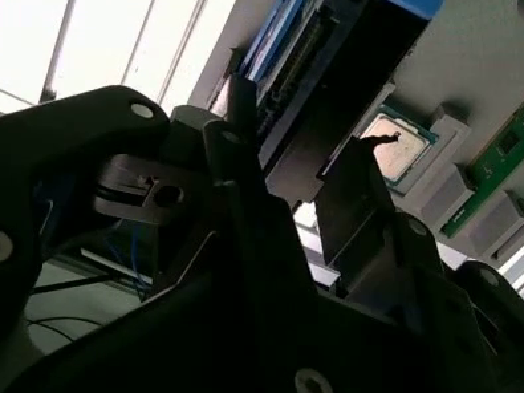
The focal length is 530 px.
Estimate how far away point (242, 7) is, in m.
0.257
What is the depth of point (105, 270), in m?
1.278
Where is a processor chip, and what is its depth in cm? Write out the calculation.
Location: (394, 156)
Endpoints: (369, 126), (413, 163)
Size in pixels = √((413 - 369)² + (163 - 126)²) = 57 px
Real size ≈ 3.2 cm
Distance from the camera = focal length · real size / size in pixels = 530 · 3.2 / 57 = 29.8 cm
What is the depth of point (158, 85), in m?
0.290
